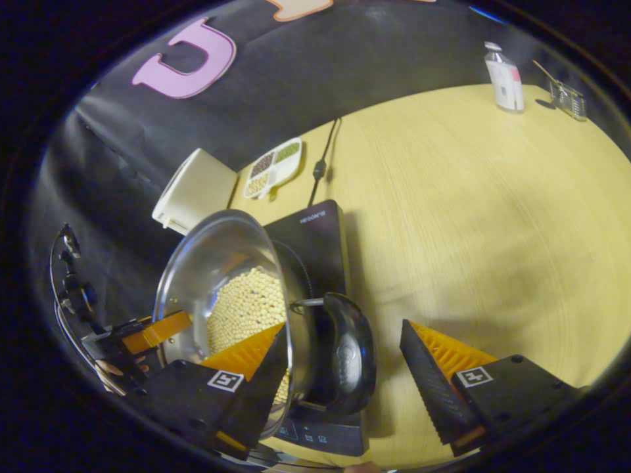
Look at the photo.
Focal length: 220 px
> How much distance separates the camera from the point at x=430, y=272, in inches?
Roughly 7.5 inches
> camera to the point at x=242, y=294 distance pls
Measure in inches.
Roughly 9.9 inches
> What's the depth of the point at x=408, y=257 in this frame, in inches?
Roughly 8.4 inches
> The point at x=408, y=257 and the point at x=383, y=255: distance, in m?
Roughly 0.030 meters
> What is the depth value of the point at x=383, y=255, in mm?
Roughly 231 millimeters
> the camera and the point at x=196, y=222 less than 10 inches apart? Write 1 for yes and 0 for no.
0
